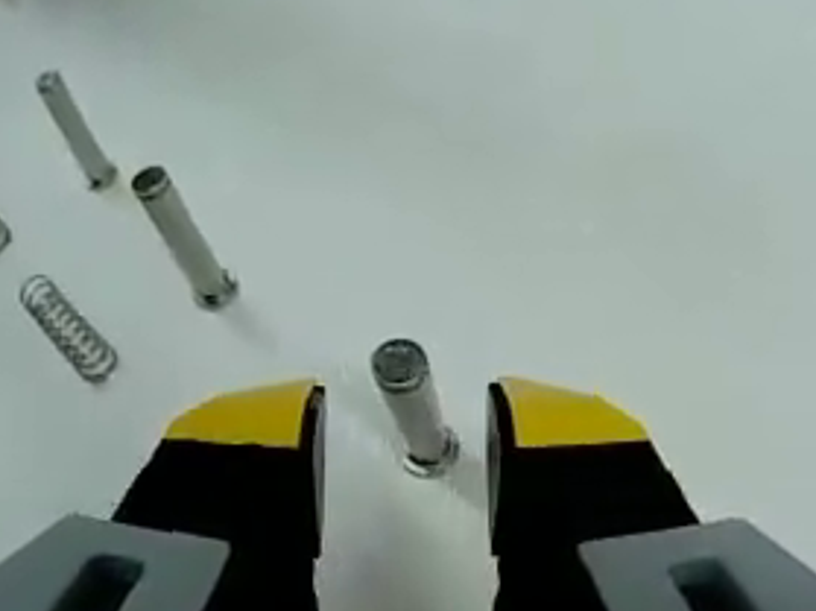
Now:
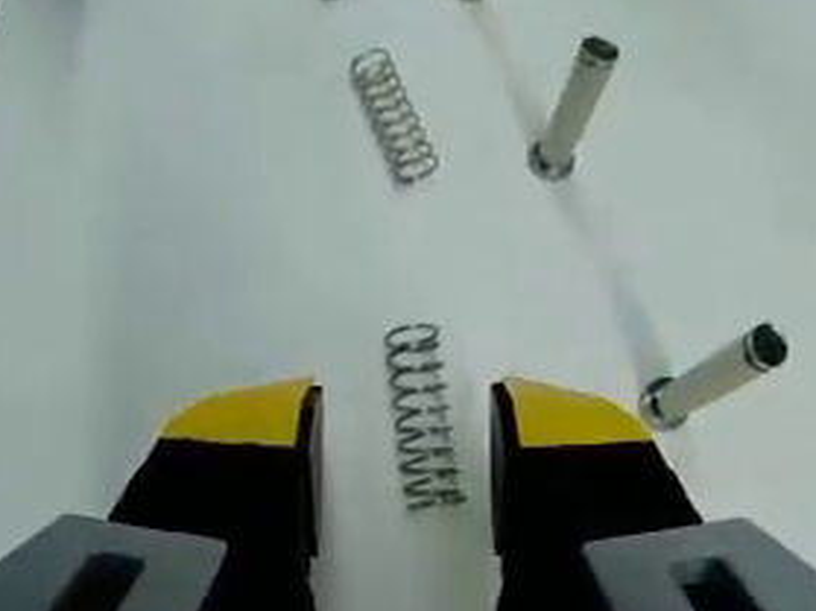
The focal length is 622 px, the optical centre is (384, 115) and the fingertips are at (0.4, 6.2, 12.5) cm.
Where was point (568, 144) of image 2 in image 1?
[214, 271]
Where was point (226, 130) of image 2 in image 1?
out of view
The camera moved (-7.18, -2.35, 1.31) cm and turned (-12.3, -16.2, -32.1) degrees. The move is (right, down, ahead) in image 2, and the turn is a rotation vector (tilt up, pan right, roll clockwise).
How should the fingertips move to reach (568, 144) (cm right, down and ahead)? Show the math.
Match in image 1: (214, 271)
Lens distortion: too large to triangulate
Estimated depth ~ 19.7 cm
Right of the camera ~ 6.0 cm
Down from the camera ~ 1.0 cm
Offset = (right, down, depth) - fingertips = (6.0, 1.0, 19.7) - (0.4, 6.2, 12.5) = (5.6, -5.2, 7.2) cm
Would closing now pinch that exact spot? no
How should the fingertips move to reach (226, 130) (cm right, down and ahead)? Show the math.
Match in image 1: out of view, so can't triangulate
Estimated depth ~ 21.4 cm
Right of the camera ~ -5.6 cm
Down from the camera ~ 0.5 cm
Offset = (right, down, depth) - fingertips = (-5.6, 0.5, 21.4) - (0.4, 6.2, 12.5) = (-6.0, -5.7, 8.9) cm
Would closing now pinch that exact spot? no
